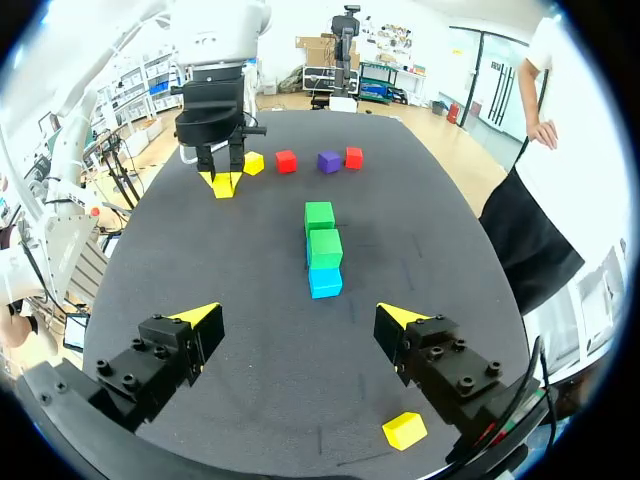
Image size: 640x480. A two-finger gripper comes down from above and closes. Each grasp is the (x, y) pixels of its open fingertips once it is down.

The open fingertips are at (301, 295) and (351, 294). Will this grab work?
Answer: No

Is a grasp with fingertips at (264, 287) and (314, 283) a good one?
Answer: No

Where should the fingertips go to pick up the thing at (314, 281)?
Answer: [[300, 267], [347, 265]]

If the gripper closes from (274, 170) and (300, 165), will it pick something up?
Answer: Yes

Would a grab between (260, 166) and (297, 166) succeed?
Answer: No

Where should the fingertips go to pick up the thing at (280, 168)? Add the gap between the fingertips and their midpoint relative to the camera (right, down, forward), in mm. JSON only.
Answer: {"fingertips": [[271, 167], [299, 162]], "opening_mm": 53, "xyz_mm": [-40, -128, 378]}

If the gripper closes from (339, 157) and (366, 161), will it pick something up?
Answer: Yes

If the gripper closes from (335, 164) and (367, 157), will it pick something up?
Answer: No

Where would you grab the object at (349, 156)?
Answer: [[339, 159], [365, 162]]

